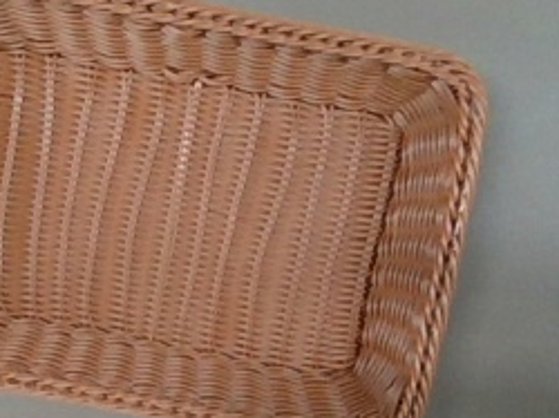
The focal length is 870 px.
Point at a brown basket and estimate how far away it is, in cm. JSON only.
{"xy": [166, 206], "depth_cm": 57.5}
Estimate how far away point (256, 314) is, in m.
0.58
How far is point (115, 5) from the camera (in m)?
0.50
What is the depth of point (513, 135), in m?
0.57
